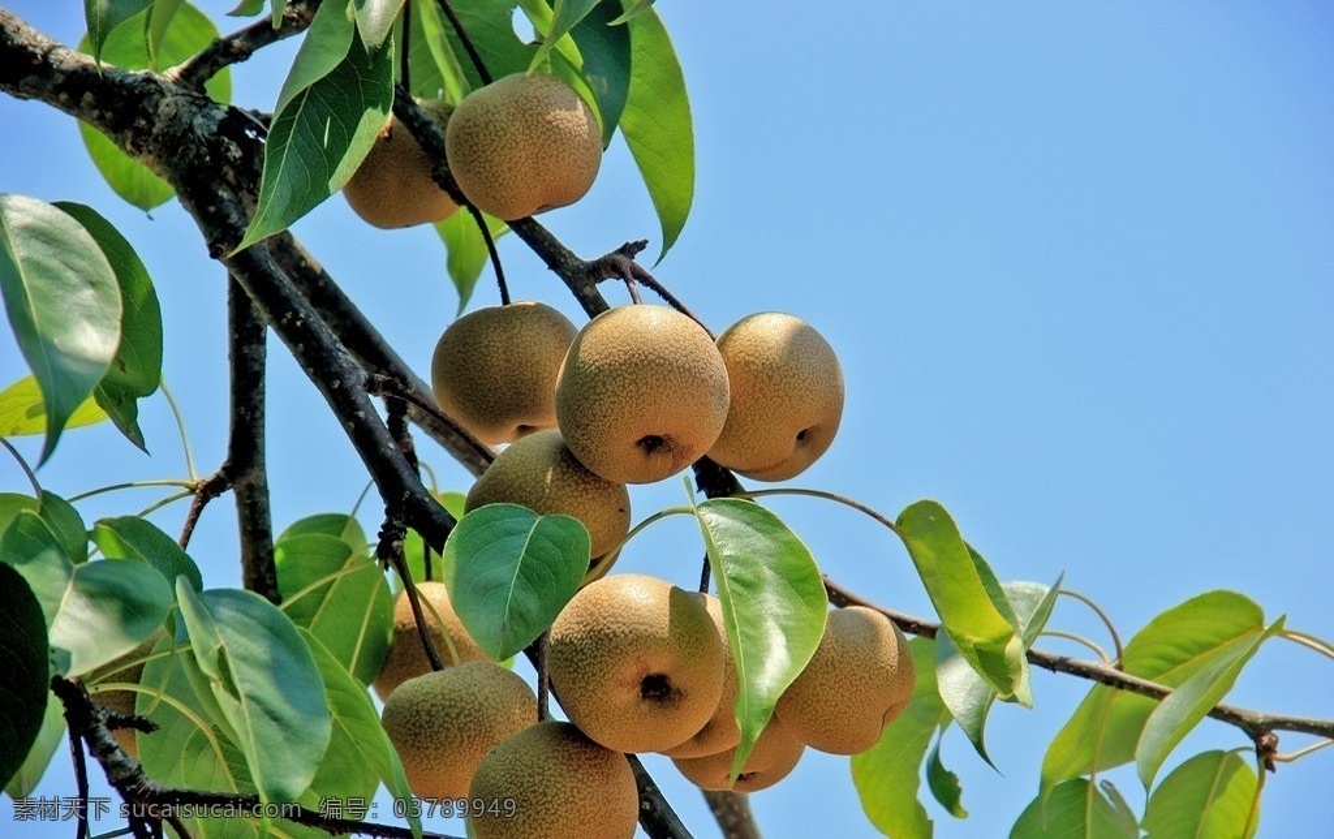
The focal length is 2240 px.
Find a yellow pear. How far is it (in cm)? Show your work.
Position in the image: (635, 663)
Edge pixels: (579, 592), (693, 734)
Apparent size = sqrt((693 - 579)^2 + (734 - 592)^2) = 182 px
Physical size: about 7.4 cm
Distance = focal length * physical size / apparent size = 2240 * 7.4 / 182 = 91.1 cm
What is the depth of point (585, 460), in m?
0.967
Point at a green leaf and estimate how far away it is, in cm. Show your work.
Position in the image: (762, 605)
Edge pixels: (737, 770), (752, 503)
Apparent size = sqrt((752 - 737)^2 + (770 - 503)^2) = 267 px
Physical size: about 10.3 cm
Distance = focal length * physical size / apparent size = 2240 * 10.3 / 267 = 86.4 cm
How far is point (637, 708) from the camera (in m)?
0.903
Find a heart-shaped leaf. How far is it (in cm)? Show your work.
Position in the image: (512, 573)
Edge pixels: (469, 633), (553, 516)
Apparent size = sqrt((553 - 469)^2 + (633 - 516)^2) = 144 px
Physical size: about 5.6 cm
Distance = focal length * physical size / apparent size = 2240 * 5.6 / 144 = 87.1 cm
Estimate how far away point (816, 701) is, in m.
0.980
